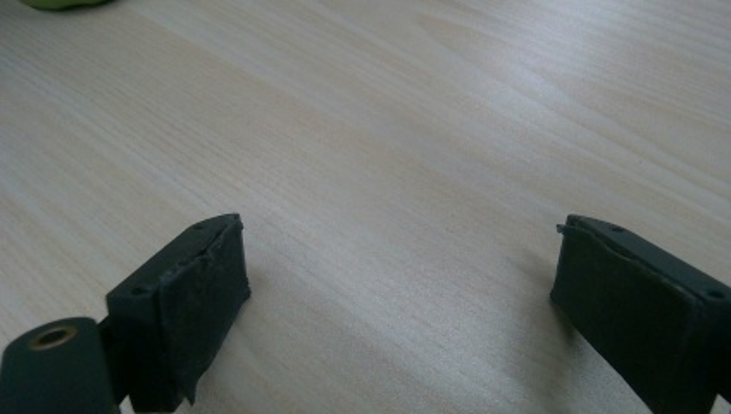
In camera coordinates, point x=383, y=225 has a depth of 113 mm.
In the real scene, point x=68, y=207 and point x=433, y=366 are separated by 119 mm, point to point.
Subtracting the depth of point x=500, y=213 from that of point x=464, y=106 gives 20 mm.
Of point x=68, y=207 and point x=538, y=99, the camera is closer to point x=68, y=207.
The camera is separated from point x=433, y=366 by 95 mm.
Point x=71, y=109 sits 134 mm from the camera.
